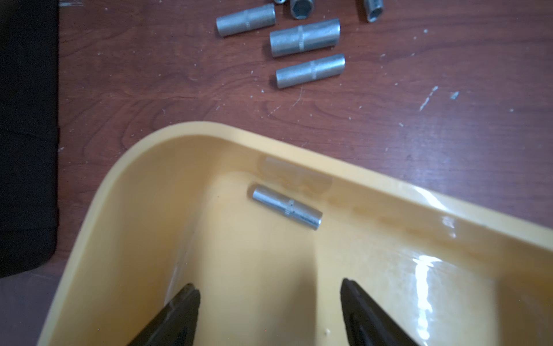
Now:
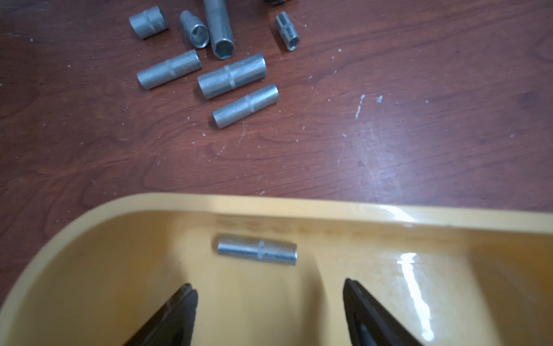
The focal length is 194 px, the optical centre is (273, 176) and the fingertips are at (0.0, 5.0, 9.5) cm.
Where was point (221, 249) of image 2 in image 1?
[255, 196]
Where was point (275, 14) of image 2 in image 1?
out of view
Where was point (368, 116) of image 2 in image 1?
[434, 111]
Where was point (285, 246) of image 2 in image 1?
[312, 210]
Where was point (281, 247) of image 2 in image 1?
[308, 210]
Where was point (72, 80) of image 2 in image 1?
[161, 15]
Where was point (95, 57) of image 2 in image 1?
out of view
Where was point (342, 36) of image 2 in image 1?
[434, 16]
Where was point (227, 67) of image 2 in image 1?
[300, 27]
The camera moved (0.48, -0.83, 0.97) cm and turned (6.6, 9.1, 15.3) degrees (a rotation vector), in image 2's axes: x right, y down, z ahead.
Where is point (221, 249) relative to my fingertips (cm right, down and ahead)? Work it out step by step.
Match in image 1: (255, 196)
Lens distortion: small, but non-square pixels can throw off triangulation
Depth ≈ 11.9 cm
Right of the camera ≈ -3.2 cm
Down from the camera ≈ 4.2 cm
From the fingertips = (right, down, depth) - fingertips = (-3.2, 4.2, 11.9) - (0.0, 5.0, 9.5) = (-3.2, -0.8, 2.4) cm
Between the fingers? no
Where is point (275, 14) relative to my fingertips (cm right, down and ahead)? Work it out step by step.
Match in image 1: out of view, so can't triangulate
Depth ≈ 15.2 cm
Right of the camera ≈ 0.2 cm
Down from the camera ≈ -11.9 cm
From the fingertips = (right, down, depth) - fingertips = (0.2, -11.9, 15.2) - (0.0, 5.0, 9.5) = (0.2, -16.9, 5.7) cm
Between the fingers? no
